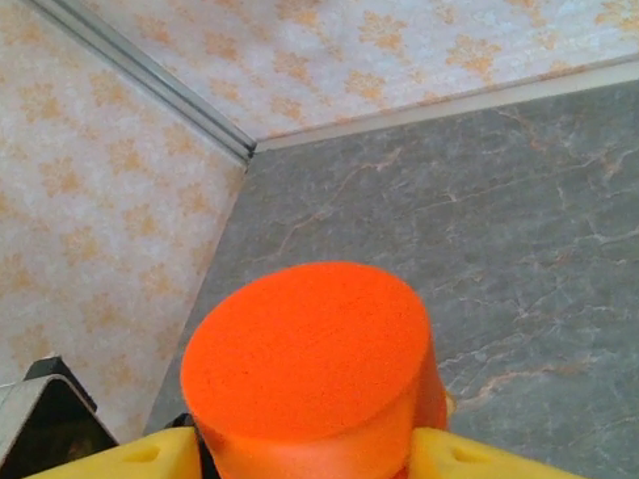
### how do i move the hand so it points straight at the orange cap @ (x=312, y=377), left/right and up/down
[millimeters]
right by 1 millimeter, up by 15 millimeters

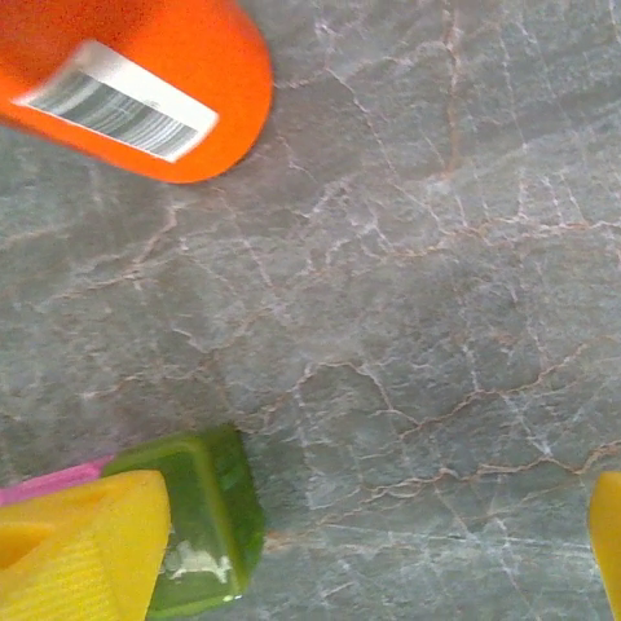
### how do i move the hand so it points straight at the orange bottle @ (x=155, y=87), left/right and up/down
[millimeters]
left by 42 millimeters, up by 68 millimeters

